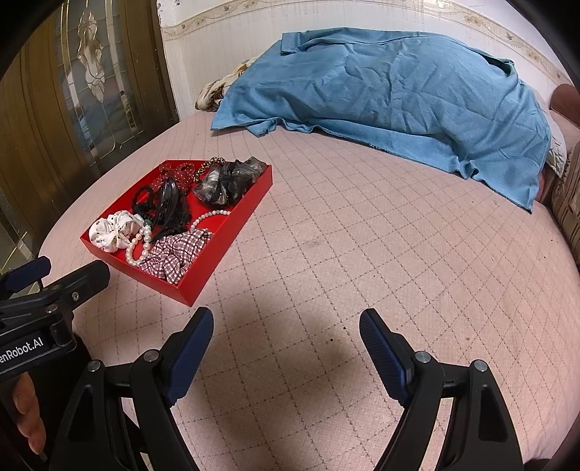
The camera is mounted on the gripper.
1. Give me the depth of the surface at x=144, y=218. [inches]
11.0
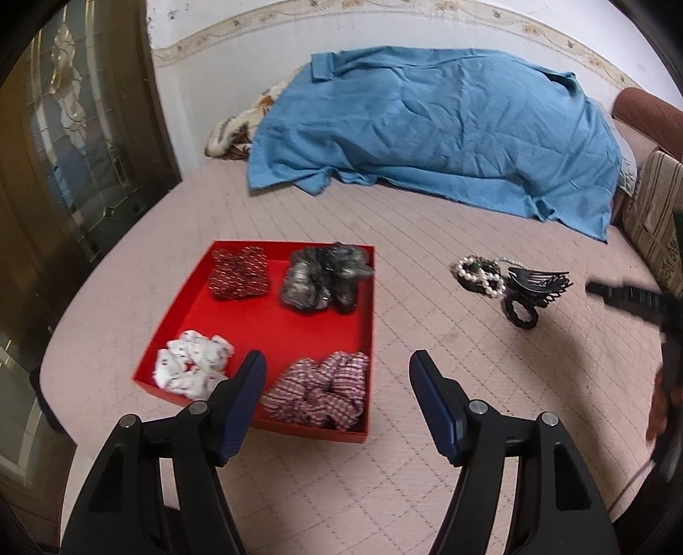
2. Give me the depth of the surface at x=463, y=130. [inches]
17.1
